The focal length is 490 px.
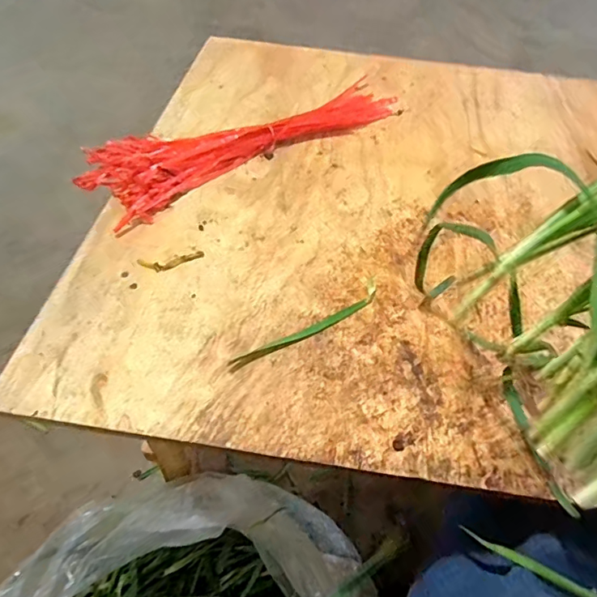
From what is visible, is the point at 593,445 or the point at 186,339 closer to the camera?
the point at 593,445

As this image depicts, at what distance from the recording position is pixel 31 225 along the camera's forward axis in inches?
47.41

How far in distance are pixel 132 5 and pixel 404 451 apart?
217.2 cm

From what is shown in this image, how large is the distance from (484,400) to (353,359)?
10.8cm

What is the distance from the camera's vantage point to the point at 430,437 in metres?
0.357

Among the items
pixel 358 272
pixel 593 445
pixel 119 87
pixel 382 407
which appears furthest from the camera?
pixel 119 87

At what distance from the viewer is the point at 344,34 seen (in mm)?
1882

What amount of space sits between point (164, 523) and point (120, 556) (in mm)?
76

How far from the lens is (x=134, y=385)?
38.1 cm

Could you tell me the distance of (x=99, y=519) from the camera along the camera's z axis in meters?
0.533

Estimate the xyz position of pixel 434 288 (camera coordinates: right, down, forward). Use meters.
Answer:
(0.126, -0.009, 0.448)

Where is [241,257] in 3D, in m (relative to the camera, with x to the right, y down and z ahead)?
(-0.053, -0.038, 0.465)

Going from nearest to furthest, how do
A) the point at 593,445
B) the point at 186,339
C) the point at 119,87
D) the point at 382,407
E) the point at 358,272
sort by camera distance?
the point at 593,445 → the point at 382,407 → the point at 186,339 → the point at 358,272 → the point at 119,87

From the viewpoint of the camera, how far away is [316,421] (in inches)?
14.35

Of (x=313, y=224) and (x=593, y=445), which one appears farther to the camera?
(x=313, y=224)

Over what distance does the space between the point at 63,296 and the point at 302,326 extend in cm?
20.9

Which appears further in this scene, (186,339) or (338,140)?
(338,140)

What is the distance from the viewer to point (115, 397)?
37.3 centimetres

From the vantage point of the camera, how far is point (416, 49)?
5.862 feet

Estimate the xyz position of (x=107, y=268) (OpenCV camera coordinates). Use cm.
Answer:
(-17.3, -2.7, 45.2)

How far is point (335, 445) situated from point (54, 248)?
3.380ft

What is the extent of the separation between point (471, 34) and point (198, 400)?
2.208 meters

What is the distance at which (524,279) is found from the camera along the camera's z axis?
459 mm
